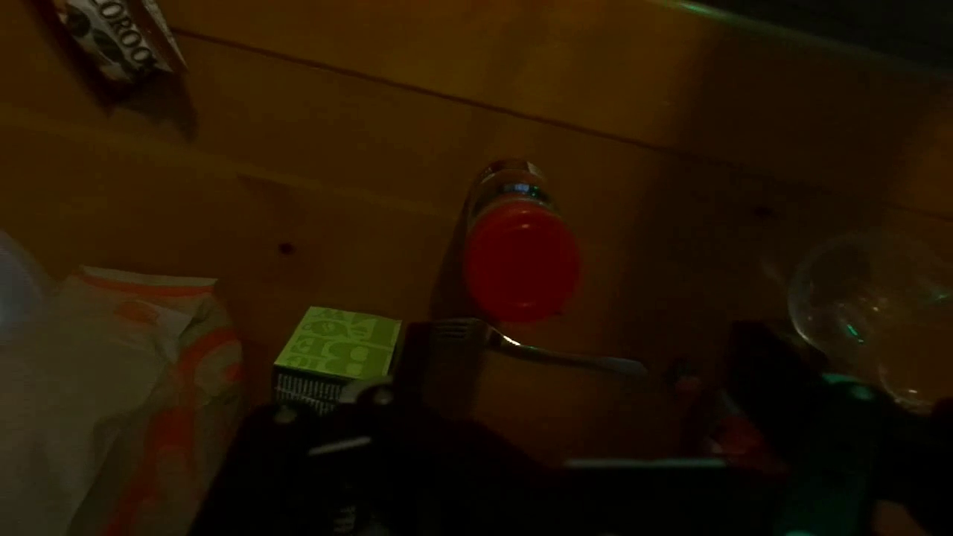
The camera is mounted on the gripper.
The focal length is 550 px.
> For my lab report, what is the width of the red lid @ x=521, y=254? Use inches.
Just about 2.0 in.
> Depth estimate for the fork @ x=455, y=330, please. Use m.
Depth: 0.408 m.
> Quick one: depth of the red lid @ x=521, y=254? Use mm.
It's 233 mm away.
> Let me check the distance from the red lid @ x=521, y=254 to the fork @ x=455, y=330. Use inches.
7.3 in or so.
